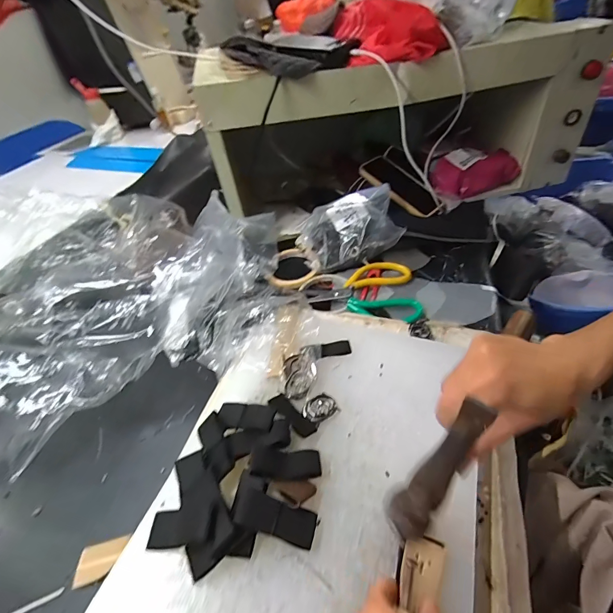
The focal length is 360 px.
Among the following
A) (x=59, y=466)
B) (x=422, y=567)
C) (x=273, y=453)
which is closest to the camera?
(x=422, y=567)

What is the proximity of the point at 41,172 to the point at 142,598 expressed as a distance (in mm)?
921

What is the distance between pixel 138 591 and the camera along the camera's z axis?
29.2cm

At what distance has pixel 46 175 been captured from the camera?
2.780ft

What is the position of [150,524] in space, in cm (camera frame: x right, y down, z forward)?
(-12.5, 17.5, 31.5)

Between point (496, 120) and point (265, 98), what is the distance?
452 millimetres

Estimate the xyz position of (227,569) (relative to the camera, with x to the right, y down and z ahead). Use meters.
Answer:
(-0.057, 0.193, 0.287)

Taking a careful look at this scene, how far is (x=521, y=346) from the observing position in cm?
27.8

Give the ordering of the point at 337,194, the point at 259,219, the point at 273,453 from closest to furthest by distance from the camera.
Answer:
the point at 273,453 → the point at 259,219 → the point at 337,194

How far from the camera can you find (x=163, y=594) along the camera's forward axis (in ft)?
0.936

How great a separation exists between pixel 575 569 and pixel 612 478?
799 millimetres

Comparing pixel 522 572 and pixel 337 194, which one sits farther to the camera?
pixel 337 194

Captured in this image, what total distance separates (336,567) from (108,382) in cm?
34.0

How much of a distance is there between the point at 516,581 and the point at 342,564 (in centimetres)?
13.3

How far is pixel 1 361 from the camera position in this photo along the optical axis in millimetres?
414

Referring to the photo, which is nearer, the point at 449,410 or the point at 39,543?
the point at 449,410

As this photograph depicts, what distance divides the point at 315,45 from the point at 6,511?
69.1 centimetres

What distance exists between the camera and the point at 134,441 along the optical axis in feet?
1.411

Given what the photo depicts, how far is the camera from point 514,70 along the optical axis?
529 mm

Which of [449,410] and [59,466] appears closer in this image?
[449,410]

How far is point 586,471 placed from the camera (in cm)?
94.0

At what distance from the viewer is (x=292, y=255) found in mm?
628

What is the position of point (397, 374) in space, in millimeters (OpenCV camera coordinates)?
(99, 71, 383)
